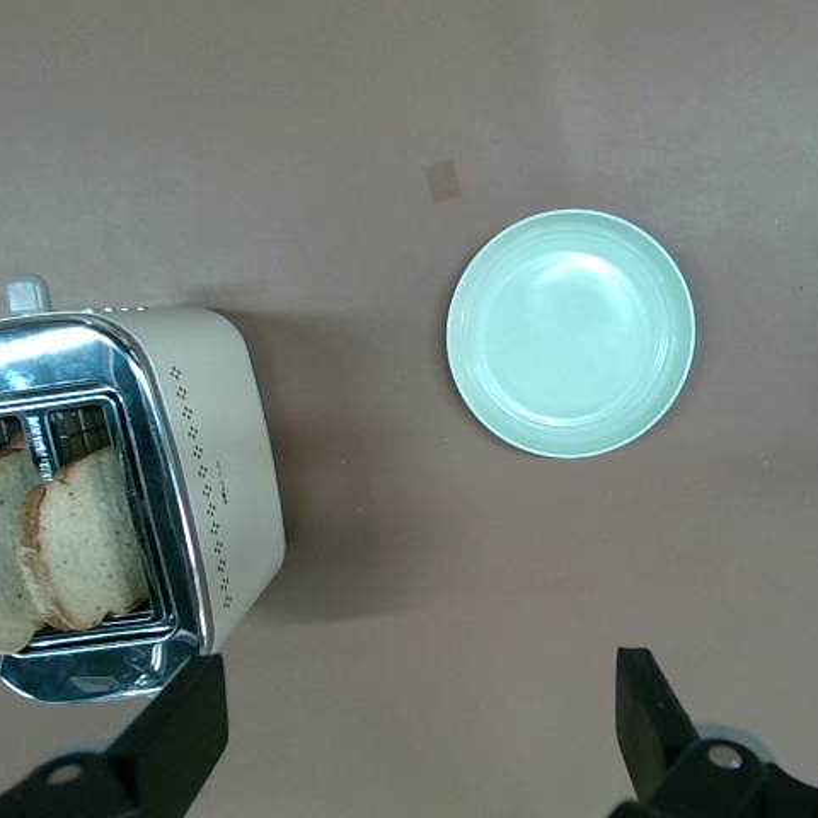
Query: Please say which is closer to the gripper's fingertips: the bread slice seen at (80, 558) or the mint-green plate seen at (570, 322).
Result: The bread slice.
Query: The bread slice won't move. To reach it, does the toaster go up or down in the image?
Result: Down.
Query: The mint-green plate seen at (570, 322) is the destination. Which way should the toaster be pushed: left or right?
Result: Right.
